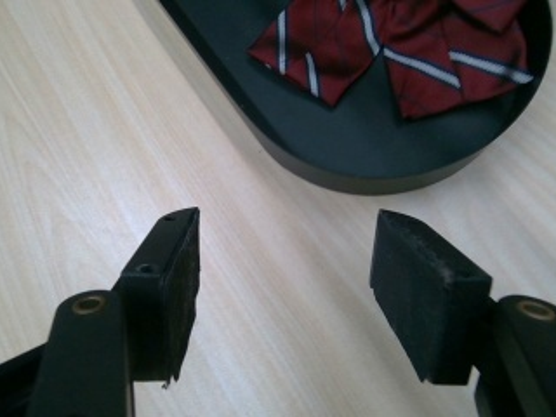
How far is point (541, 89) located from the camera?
0.675ft

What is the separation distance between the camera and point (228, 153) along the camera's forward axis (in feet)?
0.71

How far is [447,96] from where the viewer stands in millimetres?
200

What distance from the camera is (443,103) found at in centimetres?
20.0

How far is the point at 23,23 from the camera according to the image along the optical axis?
10.29 inches

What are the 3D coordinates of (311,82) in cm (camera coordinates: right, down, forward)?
(1.9, -7.1, 21.4)

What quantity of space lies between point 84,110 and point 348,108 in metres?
0.17

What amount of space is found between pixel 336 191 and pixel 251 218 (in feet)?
0.15

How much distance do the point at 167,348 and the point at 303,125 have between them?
16.3 cm

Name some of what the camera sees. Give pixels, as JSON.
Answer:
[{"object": "bow tie", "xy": [403, 44]}]

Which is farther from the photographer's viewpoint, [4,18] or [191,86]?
[4,18]

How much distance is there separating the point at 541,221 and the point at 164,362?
19.1 cm

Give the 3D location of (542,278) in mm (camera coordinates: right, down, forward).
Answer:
(123, 33, 184)

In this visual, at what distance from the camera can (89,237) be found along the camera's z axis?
21.3 centimetres

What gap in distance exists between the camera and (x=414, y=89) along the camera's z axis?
20.5 centimetres

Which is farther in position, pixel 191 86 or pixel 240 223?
pixel 191 86

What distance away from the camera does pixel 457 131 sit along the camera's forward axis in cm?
20.1

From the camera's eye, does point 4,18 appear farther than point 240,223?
Yes
